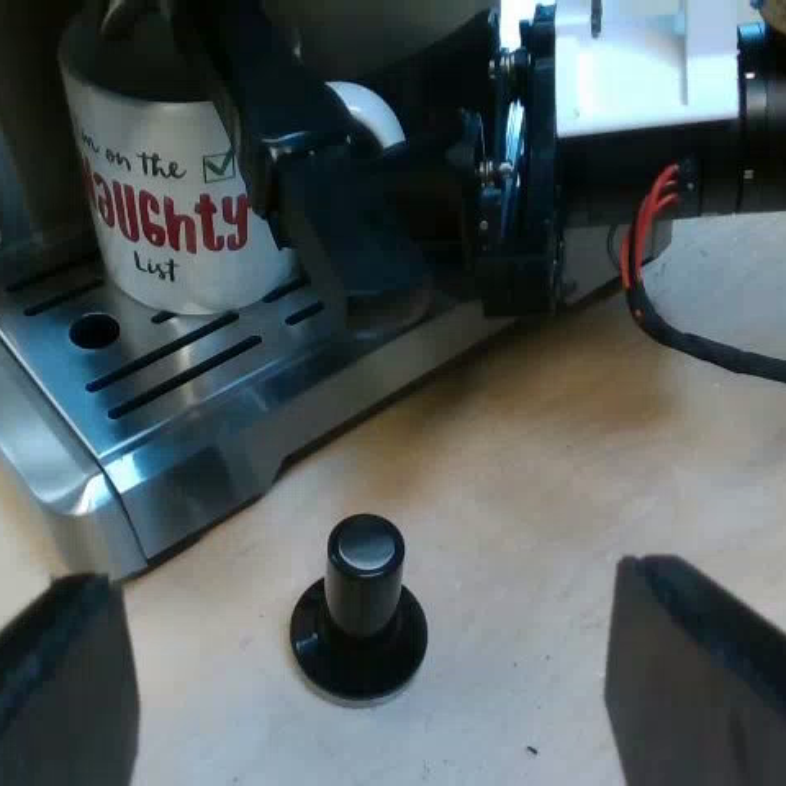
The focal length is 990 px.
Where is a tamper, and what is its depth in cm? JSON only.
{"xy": [359, 609], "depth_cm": 32.0}
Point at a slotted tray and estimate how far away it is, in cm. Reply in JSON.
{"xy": [184, 369], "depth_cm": 36.6}
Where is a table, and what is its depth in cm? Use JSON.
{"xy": [544, 459], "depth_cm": 41.6}
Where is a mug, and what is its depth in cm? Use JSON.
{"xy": [176, 197], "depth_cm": 33.6}
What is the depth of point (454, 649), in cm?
36.1
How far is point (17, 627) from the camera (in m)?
0.101
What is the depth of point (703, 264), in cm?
49.6
